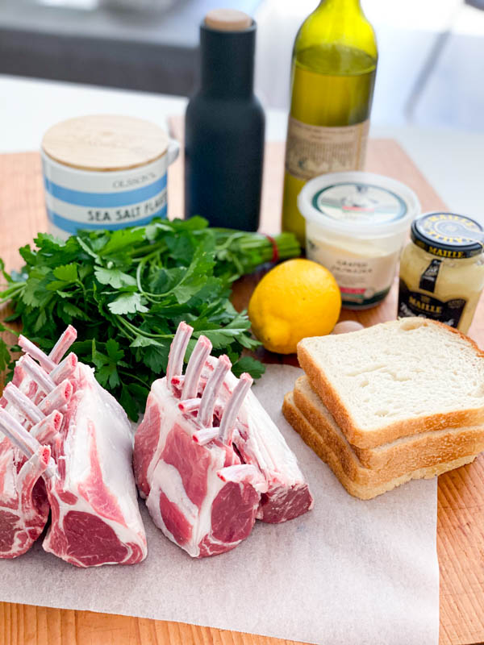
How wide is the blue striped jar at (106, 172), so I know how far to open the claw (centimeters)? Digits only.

11.5

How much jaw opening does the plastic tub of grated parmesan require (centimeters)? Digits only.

9.8

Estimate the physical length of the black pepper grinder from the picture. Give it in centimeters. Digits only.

18.8

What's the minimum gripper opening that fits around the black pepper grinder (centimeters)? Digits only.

6.8

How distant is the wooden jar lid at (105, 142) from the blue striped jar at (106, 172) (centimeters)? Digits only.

4.5

